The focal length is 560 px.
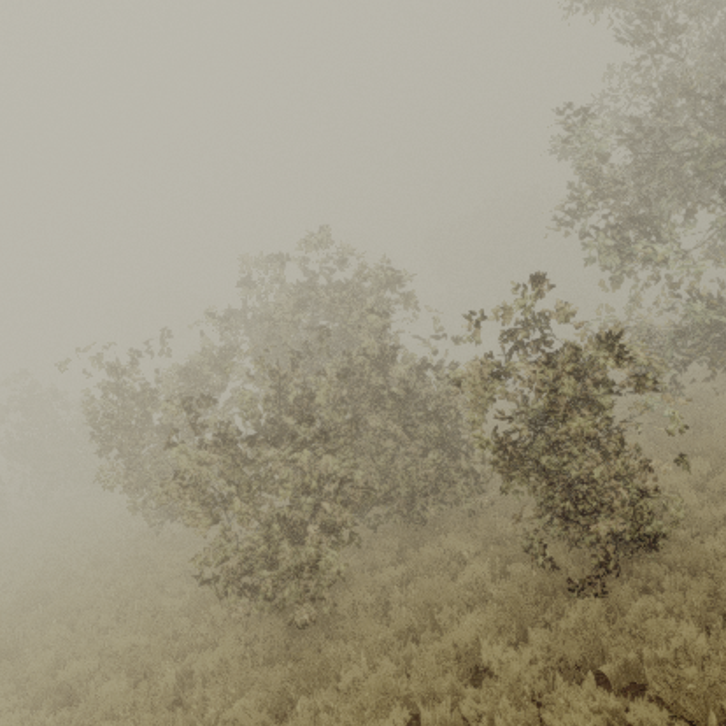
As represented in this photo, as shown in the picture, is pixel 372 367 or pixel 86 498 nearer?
pixel 372 367

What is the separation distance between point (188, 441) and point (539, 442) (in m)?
10.0

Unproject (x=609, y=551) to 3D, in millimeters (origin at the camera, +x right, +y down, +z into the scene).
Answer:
(3046, 2278, 7203)

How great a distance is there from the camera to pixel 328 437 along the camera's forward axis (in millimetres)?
9562

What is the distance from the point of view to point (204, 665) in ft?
29.1

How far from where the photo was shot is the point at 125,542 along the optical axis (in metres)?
18.1

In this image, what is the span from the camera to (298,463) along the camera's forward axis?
882 centimetres

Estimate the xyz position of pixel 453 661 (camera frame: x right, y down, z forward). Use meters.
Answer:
(1.08, 3.52, 7.11)

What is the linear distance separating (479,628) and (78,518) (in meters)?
19.7

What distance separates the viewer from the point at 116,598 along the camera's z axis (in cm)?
1248

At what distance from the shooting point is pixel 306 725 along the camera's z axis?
678cm

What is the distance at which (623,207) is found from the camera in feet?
39.6

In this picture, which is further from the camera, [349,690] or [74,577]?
[74,577]

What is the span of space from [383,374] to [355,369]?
63 centimetres

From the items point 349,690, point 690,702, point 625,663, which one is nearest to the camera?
point 690,702

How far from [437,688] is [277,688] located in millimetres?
2231

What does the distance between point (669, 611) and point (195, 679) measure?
263 inches

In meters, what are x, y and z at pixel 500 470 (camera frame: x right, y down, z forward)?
(1.77, 1.34, 7.37)

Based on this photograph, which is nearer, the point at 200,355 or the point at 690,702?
the point at 690,702

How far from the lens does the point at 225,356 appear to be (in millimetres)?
14898

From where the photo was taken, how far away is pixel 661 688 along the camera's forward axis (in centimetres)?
582

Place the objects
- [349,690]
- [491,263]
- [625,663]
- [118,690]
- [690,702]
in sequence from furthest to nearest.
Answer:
[491,263] > [118,690] > [349,690] > [625,663] > [690,702]
